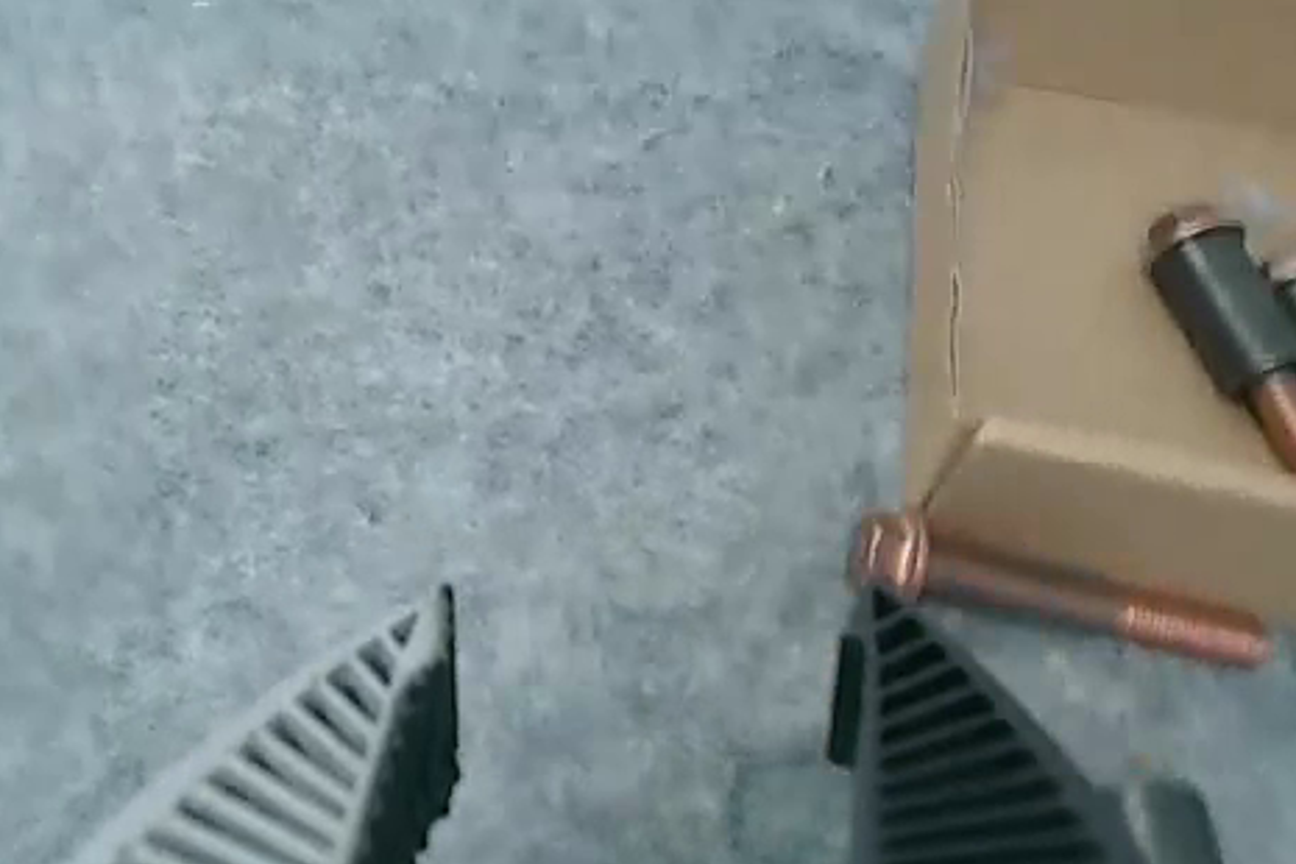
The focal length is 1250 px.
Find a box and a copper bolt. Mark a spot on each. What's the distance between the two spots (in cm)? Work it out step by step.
Box: pixel (1110, 82), depth ≈ 31.2 cm
Copper bolt: pixel (901, 556), depth ≈ 21.3 cm
Offset across the image ≈ 13.0 cm
Depth offset = 31.2 − 21.3 = 9.9 cm
Total distance = √(offset across the image² + depth offset²) = √(13.0² + 9.9²) = 16.3 cm
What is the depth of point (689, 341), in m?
0.25
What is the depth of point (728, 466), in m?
0.24
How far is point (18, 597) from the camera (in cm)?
20.7
